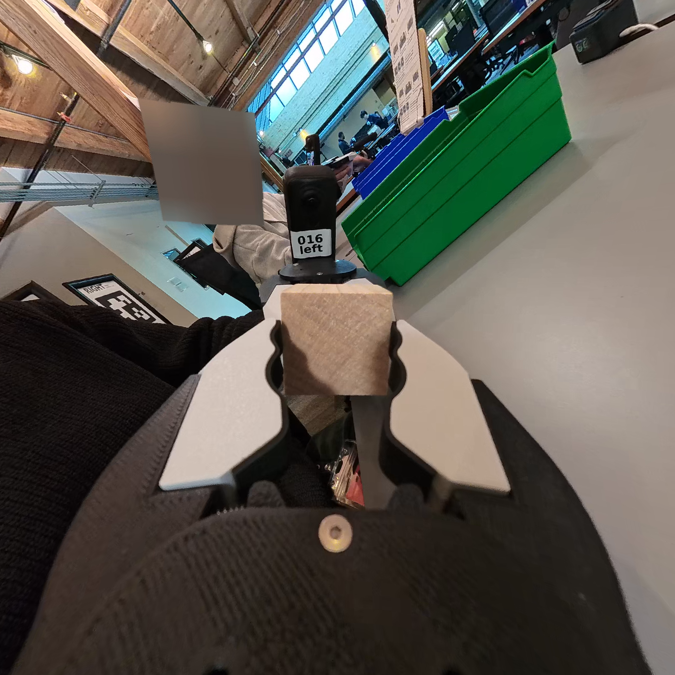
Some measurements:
How far does the camera sit from the spot at pixel 222,370, in centimeters? A rough figure will do. Spell it out.
Answer:
Nine centimetres
Can you tell me whether the spot at pixel 124,214 or the cube located at 336,347 is closer to the camera?
Answer:
The cube located at 336,347
The spot at pixel 37,317 vs the spot at pixel 636,592: how much deeper into the scene is the first, in centimeters? A rough figure will do. Spell it out.
Answer:
Twenty centimetres
The spot at pixel 40,160 is how far from the camera, in centimeters? A rough figure will do. Spell it out.
Answer:
Two hundred eighty-nine centimetres
distance camera the spot at pixel 158,290
Report lengths in centimeters. A rough figure will do. Spell it out.
Answer:
Three hundred seventy-six centimetres
Find the real distance, not the image one, between the cube located at 336,347 and the spot at pixel 48,207. Report lengths in centimeters. A rough figure will do. Spell it out.
Answer:
Four hundred eighty-seven centimetres
